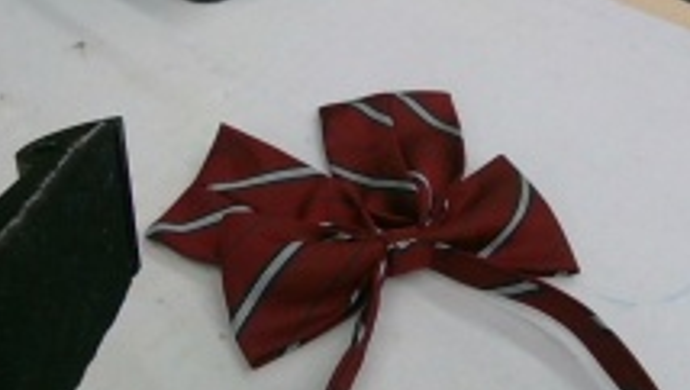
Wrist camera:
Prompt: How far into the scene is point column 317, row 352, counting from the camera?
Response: Approximately 9.4in.

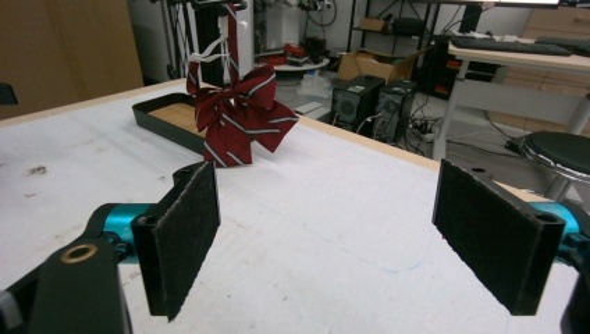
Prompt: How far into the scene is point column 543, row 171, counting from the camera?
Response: Approximately 66.6in.

